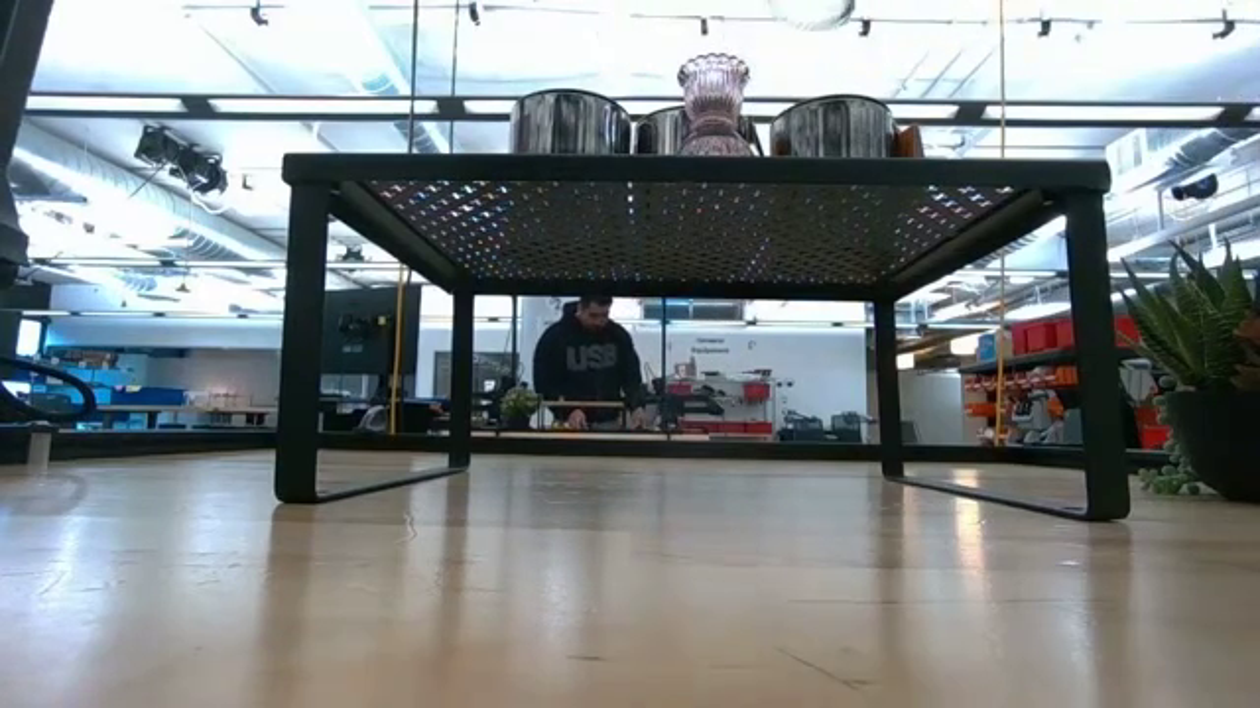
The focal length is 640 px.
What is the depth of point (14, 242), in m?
0.42
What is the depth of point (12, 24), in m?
0.40
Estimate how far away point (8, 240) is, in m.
0.41
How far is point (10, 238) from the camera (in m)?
0.41
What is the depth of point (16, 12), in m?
0.40
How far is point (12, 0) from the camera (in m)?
0.40
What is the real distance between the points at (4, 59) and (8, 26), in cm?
2.1
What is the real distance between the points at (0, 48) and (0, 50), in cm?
0.1
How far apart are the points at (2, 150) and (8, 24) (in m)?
0.08
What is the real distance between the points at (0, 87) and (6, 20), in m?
0.04
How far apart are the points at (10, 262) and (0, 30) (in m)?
0.14
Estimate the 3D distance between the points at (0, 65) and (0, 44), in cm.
1.3
